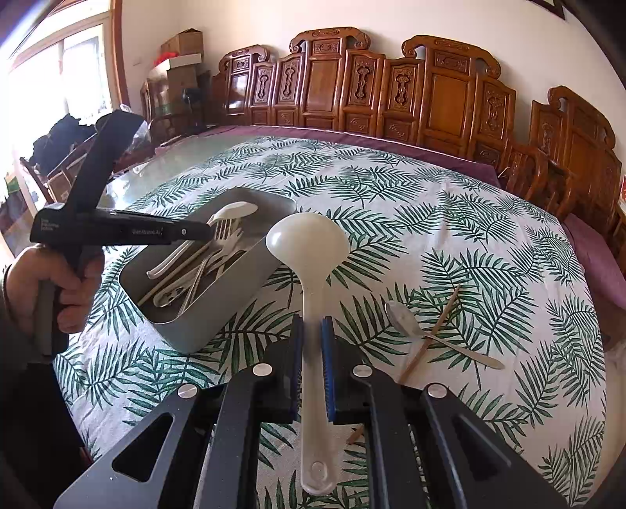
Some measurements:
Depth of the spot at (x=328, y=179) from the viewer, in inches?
17.5 in

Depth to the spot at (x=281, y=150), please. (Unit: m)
0.596 m

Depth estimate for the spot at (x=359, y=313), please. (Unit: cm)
22.9 cm

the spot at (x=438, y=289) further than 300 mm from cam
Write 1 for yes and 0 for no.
0

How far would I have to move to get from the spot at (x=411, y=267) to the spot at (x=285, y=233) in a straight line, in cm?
18.5 cm

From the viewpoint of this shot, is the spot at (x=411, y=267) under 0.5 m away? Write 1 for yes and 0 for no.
1

